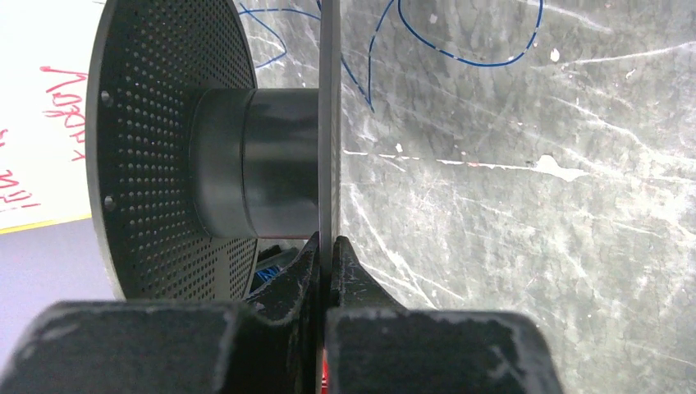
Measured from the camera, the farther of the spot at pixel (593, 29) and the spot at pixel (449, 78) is the spot at pixel (449, 78).
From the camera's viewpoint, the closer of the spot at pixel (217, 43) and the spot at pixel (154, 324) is the spot at pixel (154, 324).
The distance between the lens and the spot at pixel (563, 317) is 31 cm.
